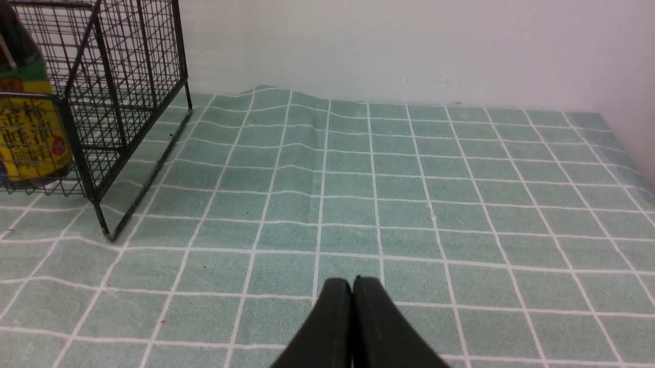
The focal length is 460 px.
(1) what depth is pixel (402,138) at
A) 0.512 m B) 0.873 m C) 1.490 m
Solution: A
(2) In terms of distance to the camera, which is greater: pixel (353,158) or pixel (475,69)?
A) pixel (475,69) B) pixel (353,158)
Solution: A
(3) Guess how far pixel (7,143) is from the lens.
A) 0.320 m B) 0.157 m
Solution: A
